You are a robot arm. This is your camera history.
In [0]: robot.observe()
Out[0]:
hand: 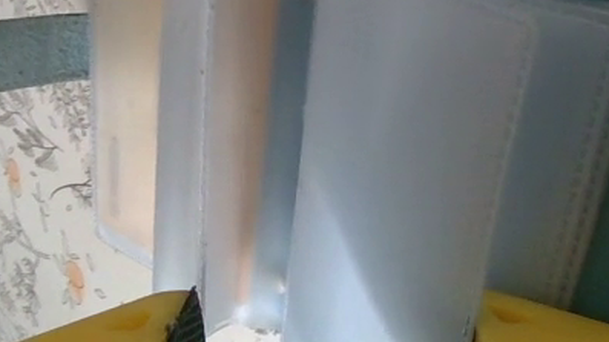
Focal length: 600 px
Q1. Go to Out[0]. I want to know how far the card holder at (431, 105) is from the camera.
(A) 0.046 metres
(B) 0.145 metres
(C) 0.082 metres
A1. (C) 0.082 metres

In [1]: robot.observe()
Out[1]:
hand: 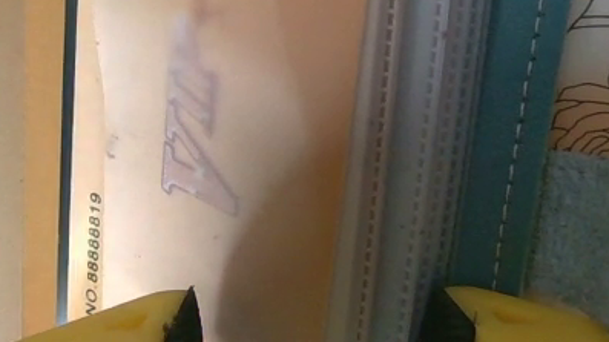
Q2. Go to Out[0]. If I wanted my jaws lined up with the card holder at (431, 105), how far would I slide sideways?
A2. Right: 0.015 metres

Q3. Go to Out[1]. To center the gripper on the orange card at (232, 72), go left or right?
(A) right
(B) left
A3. (B) left

